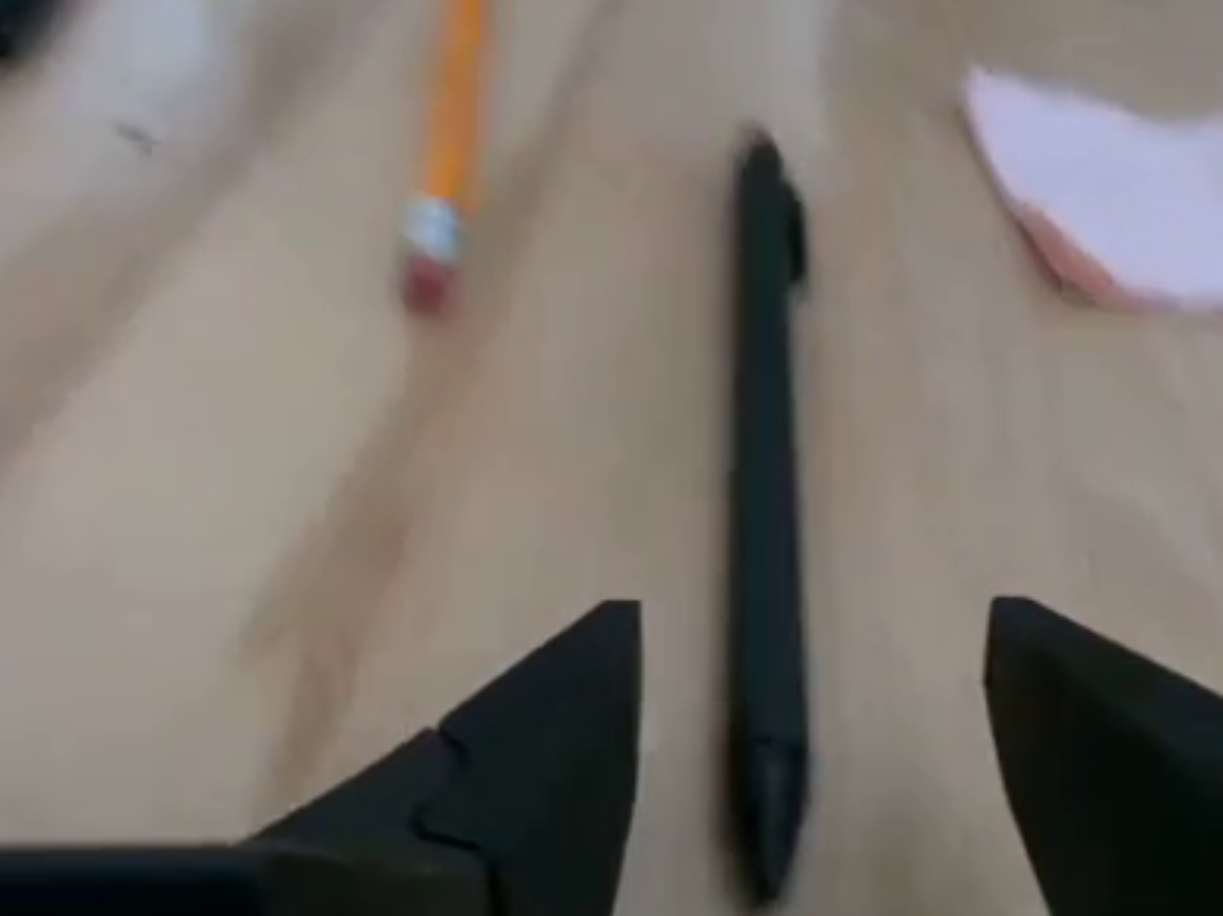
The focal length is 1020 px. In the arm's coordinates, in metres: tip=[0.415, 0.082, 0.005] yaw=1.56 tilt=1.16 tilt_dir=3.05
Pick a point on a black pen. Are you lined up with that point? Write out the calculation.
Black pen: at (766, 510)
Where the gripper would land if lowered straight down: (791, 686)
Offset right in the image ~ -0.001 m
Offset up in the image ~ 0.027 m
Image right, in the arm's axes = (cos(yaw), sin(yaw)) = (cos(1.56), sin(1.56)) = (0.011, 1.000)
Image up, in the arm's axes = (-sin(yaw), cos(yaw)) = (-1.000, 0.011)
Move = offset right * image right + offset up * image up = -0.001 * (0.011, 1.000) + 0.027 * (-1.000, 0.011) = (-0.027, -0.001) m
Target = tip + move = (0.415, 0.082) + (-0.027, -0.001) = (0.388, 0.081) m
Distance to move = sqrt((-0.027)**2 + (-0.001)**2) = 0.027 m
Lined up (within 0.02 m)? 0.027 >= 0.02, so no
